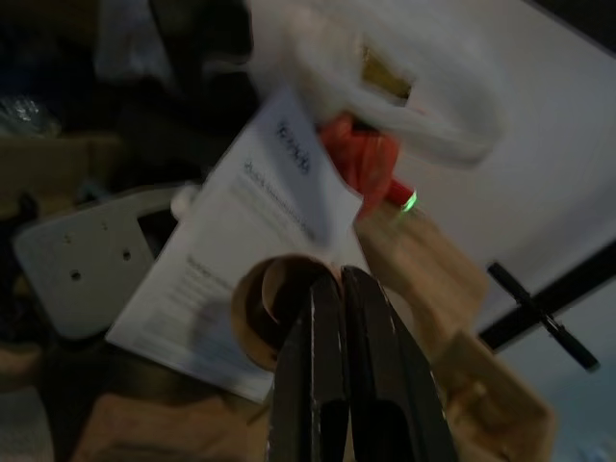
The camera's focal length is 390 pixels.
Q1. Find the real distance, not the image one, between the cardboard tube @ 274,303 and the spot at pixel 229,156. [millimetres] No need to be exact. Answer in a sentence.
A1. From the cardboard tube @ 274,303 to the spot at pixel 229,156 it is 93 mm.

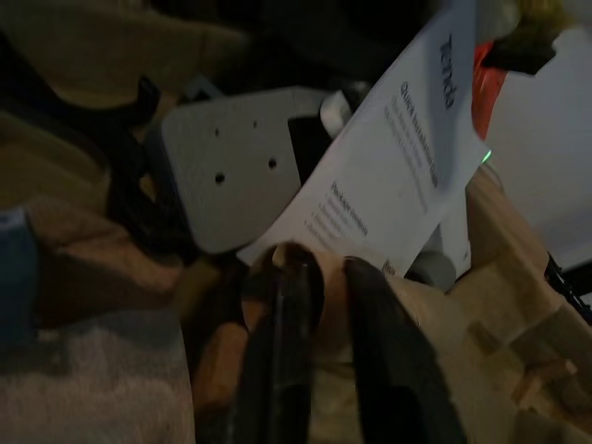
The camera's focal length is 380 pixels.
Q2. Find the real distance, not the image one, between the spot at pixel 400,344 and the spot at pixel 569,355. [millimetres] No need to be exact. Answer in a sentence.
A2. From the spot at pixel 400,344 to the spot at pixel 569,355 it is 240 mm.

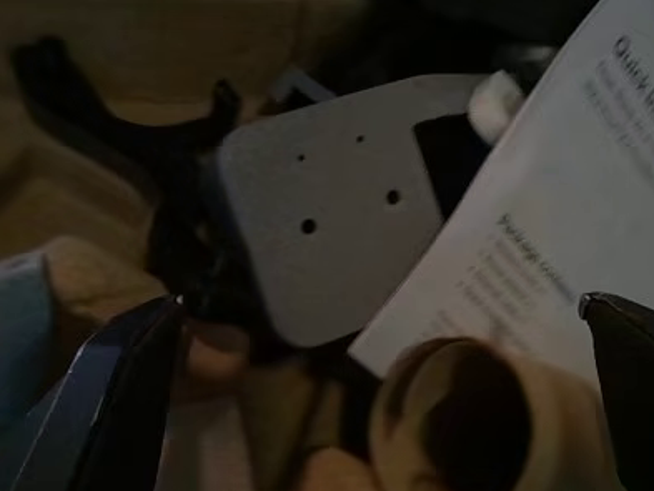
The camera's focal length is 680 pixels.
Q3. Find the real distance, not the image one, between the spot at pixel 626,277 and the spot at pixel 325,268. [millimetres] No need to be exact. Answer in a sentence.
A3. From the spot at pixel 626,277 to the spot at pixel 325,268 it is 81 mm.

